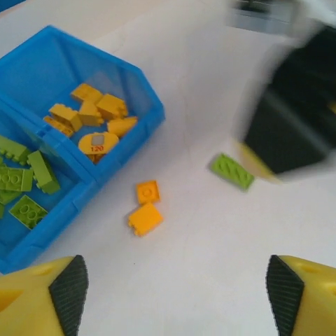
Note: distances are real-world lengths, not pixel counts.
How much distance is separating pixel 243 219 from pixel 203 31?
0.43 metres

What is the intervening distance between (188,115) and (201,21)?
27.7cm

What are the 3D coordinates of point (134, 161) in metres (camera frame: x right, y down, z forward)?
(-0.054, -0.011, 0.443)

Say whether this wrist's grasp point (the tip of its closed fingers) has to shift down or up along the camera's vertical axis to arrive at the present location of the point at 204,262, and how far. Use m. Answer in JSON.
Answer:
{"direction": "down", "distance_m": 0.088}

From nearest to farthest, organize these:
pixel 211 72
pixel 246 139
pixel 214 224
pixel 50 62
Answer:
pixel 246 139 → pixel 214 224 → pixel 50 62 → pixel 211 72

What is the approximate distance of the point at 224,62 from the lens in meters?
0.54

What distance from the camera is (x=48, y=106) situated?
1.673 ft

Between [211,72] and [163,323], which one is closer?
[163,323]

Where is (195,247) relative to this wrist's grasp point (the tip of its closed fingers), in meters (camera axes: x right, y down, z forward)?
(0.034, 0.072, 0.274)

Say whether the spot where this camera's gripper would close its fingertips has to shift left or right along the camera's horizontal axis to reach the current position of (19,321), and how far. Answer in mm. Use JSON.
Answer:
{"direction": "left", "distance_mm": 34}

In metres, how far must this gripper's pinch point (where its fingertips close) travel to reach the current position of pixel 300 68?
0.12

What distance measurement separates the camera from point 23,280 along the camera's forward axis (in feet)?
0.24

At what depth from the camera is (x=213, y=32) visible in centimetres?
59.2

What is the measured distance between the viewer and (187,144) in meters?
0.45

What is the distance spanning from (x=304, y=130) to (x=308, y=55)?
4.2 centimetres

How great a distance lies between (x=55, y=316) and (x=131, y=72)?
36.7 cm

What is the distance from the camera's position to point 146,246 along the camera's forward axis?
37.4 cm

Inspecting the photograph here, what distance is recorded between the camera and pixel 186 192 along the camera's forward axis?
1.341 feet

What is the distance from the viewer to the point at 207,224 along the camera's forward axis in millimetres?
382

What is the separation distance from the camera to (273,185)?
0.40 m

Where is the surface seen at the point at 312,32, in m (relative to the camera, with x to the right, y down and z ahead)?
(0.077, -0.073, 0.145)

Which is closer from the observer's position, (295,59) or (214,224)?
(295,59)

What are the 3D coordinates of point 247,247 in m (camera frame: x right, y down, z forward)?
(0.105, 0.106, 0.362)

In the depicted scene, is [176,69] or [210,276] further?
[176,69]

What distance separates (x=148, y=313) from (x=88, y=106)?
0.33m

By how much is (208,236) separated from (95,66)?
0.32 m

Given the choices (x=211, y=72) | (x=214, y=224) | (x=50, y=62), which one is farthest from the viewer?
(x=211, y=72)
